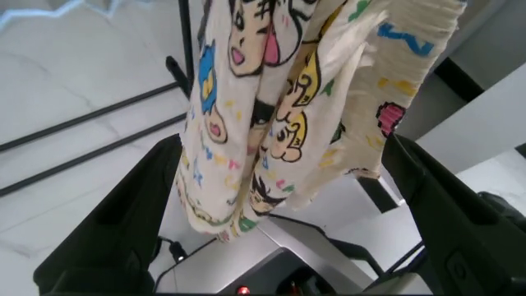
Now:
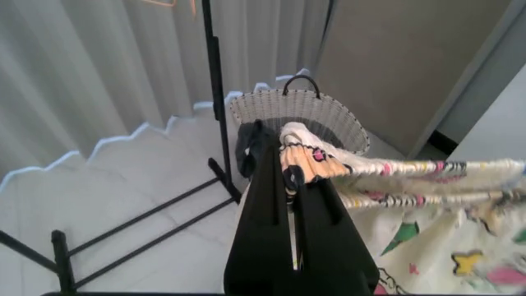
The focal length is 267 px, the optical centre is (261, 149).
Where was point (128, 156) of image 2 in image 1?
[53, 41]
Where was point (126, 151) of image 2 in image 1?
[49, 34]
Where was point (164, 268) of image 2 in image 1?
[101, 188]
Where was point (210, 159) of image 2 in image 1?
[169, 58]
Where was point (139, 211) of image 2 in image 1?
[68, 115]
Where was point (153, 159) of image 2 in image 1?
[90, 49]
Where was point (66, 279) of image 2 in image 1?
out of view
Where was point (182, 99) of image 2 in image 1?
out of view
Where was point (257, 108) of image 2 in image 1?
out of view
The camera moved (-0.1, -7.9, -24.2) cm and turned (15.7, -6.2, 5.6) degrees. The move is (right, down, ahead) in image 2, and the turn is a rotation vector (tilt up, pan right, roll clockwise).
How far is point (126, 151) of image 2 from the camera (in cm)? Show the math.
Match in image 1: (49, 34)
Lens distortion: small
Corrected for the turn = (49, 34) rotated by (-15.7, 6.2, -5.6) degrees = (98, 135)
Parallax in x = 98 - 126 = -28 px
Pixels from centre = 98 - 261 = -163 px
Depth = (focal length · move right - pixels from centre · move ahead) / parallax = (267 · (-0.1) - (-163) · (-24.2)) / (-28) = (-26.7 - 3944.6) / (-28) = -3971.3 / (-28) = 141.8 cm
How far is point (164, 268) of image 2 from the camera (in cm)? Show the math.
Match in image 1: (101, 188)
Lens distortion: small
Corrected for the turn = (101, 188) rotated by (-15.7, 6.2, -5.6) degrees = (134, 278)
Parallax in x = 134 - 164 = -30 px
Pixels from centre = 134 - 261 = -127 px
Depth = (focal length · move right - pixels from centre · move ahead) / parallax = (267 · (-0.1) - (-127) · (-24.2)) / (-30) = (-26.7 - 3073.4) / (-30) = -3100.1 / (-30) = 103.3 cm
